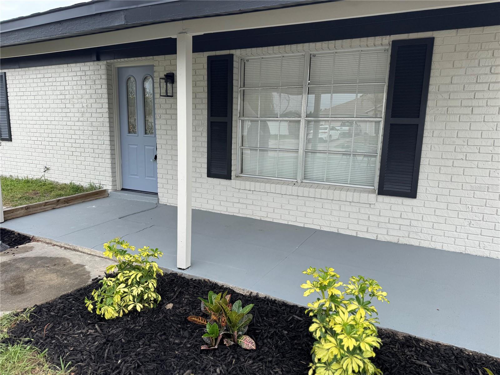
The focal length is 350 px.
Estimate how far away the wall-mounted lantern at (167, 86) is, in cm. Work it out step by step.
Opposite edges: (167, 72), (166, 97)
Real span ≈ 35.4 cm
Apparent span = sqrt((167 - 166)^2 + (97 - 72)^2) = 25 px
Depth = focal length * real span / apparent span = 350 * 35.4 / 25 = 495.6 cm
